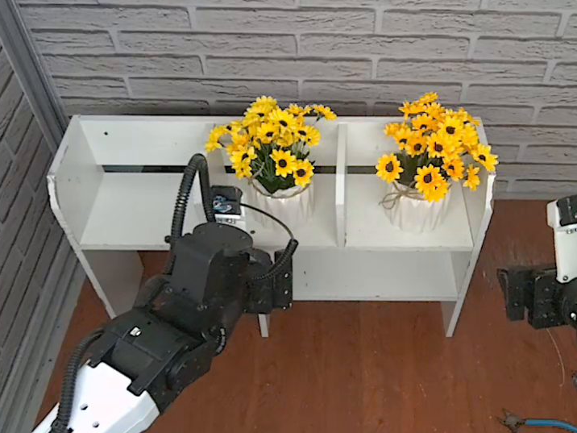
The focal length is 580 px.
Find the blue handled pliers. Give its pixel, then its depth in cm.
(516, 425), 91.7 cm
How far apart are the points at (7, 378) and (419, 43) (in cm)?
91.5
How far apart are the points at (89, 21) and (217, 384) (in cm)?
64.9
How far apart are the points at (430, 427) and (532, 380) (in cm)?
19.5
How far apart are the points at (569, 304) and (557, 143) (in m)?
0.655
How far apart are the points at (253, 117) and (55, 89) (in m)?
0.557
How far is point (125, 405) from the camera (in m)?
0.463
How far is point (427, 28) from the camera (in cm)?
99.6
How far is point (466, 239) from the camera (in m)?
0.834
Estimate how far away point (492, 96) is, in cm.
109.6
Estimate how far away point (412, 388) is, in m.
0.960
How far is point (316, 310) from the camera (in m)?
1.055
